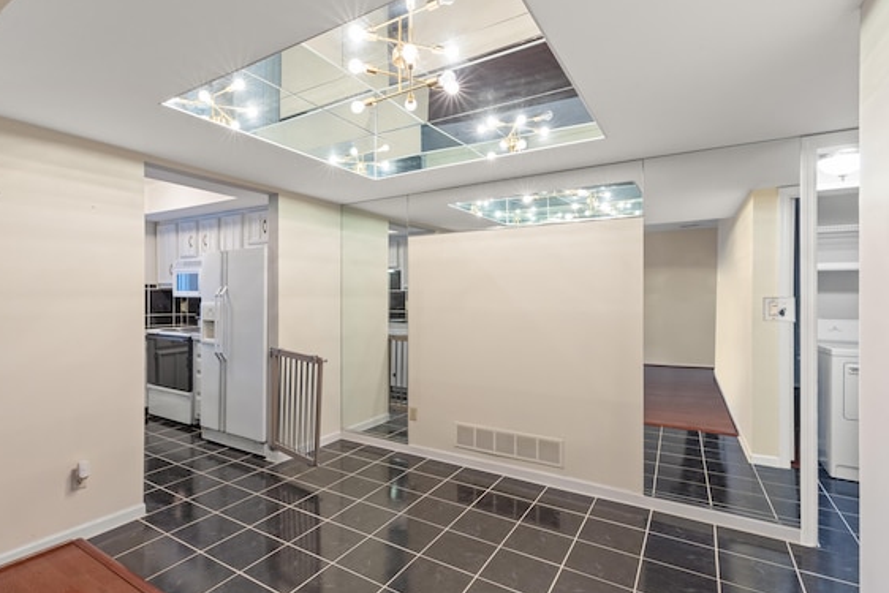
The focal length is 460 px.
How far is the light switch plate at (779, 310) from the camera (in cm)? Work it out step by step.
Endpoints: (763, 308), (795, 308)
Physical size ≈ 24.7 cm
Size in pixels = 795 - 763 = 32 px
Depth = focal length × physical size / size in pixels = 460 × 24.7 / 32 = 355.1 cm
